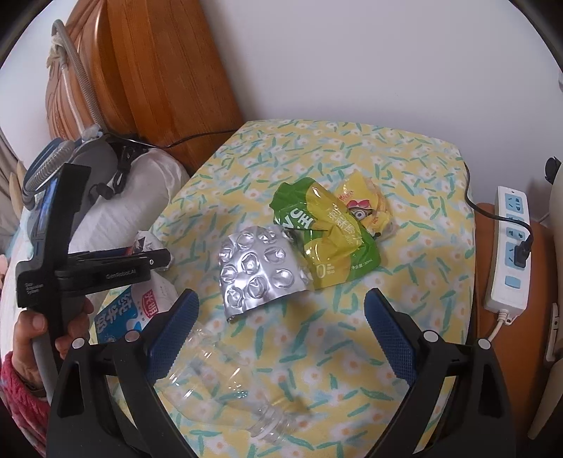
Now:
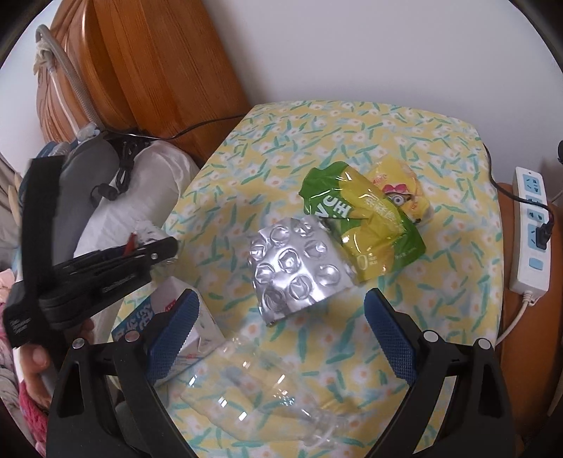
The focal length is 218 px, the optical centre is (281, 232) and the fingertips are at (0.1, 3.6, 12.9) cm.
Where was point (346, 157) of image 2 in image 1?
[321, 174]
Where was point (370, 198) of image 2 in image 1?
[333, 212]
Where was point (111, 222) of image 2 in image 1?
[105, 219]
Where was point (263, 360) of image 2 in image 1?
[223, 353]
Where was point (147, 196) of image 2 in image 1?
[140, 199]
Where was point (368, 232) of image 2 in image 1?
[328, 243]
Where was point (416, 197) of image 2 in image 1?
[378, 212]
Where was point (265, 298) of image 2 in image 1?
[227, 295]
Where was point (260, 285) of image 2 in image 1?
[224, 283]
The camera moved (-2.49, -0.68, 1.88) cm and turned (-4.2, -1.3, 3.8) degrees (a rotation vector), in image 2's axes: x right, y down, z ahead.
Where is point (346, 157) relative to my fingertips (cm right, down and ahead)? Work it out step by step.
In image 1: (321, 174)
Lens distortion: too large to triangulate
Estimated depth ≈ 22.9 cm
Right of the camera ≈ 7.4 cm
Down from the camera ≈ -8.5 cm
From the fingertips = (right, down, depth) - fingertips = (7.4, -8.5, 22.9) - (0.1, 3.6, 12.9) = (7.3, -12.1, 10.0) cm
Is that point where the fingertips would close? no
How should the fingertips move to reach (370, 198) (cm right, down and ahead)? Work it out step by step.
In image 1: (333, 212)
Lens distortion: too large to triangulate
Estimated depth ≈ 16.4 cm
Right of the camera ≈ 7.2 cm
Down from the camera ≈ -2.7 cm
From the fingertips = (right, down, depth) - fingertips = (7.2, -2.7, 16.4) - (0.1, 3.6, 12.9) = (7.1, -6.3, 3.5) cm
Is that point where the fingertips would close? no
